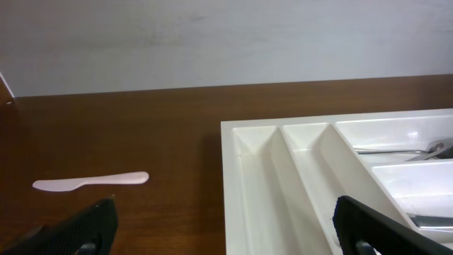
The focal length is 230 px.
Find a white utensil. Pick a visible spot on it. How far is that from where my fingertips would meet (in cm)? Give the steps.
Where the fingertips would meet: at (225, 209), depth: about 9.5 cm
White utensil: at (137, 177), depth: about 34.1 cm
Ahead = object depth - fingertip depth = 34.1 - 9.5 = 24.6 cm
Right of the fingertips: about -13.3 cm
Down from the fingertips: about 4.0 cm
Straight-line distance = sqrt(ahead^2 + right^2 + down^2) = sqrt(24.6^2 + (-13.3)^2 + 4.0^2) = 28.2 cm
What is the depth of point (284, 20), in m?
0.543
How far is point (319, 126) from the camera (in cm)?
36.3
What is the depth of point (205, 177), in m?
0.342
